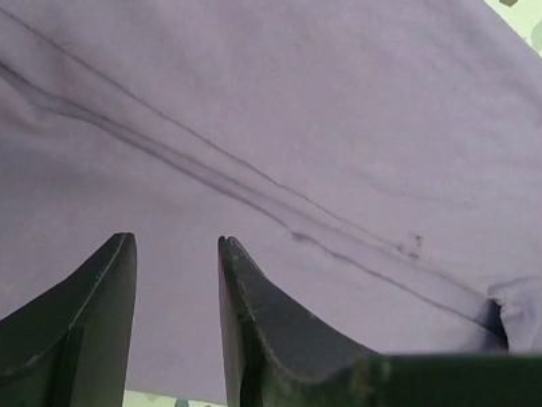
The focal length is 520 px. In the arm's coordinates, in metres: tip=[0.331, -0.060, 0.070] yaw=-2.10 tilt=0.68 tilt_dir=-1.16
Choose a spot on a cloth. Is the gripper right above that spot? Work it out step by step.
Cloth: at (48, 42)
Where the gripper would land: (115, 180)
Offset right in the picture ≈ -0.021 m
Offset up in the picture ≈ 0.052 m
Picture right, in the arm's axes = (cos(yaw), sin(yaw)) = (cos(-2.10), sin(-2.10)) = (-0.505, -0.863)
Picture up, in the arm's axes = (-sin(yaw), cos(yaw)) = (0.863, -0.505)
Move = offset right * picture right + offset up * picture up = -0.021 * (-0.505, -0.863) + 0.052 * (0.863, -0.505) = (0.055, -0.008) m
Target = tip + move = (0.331, -0.060) + (0.055, -0.008) = (0.386, -0.068) m
Distance to move = sqrt(0.055^2 + (-0.008)^2) = 0.056 m
Lined up (within 0.02 m)? 0.056 >= 0.02, so no
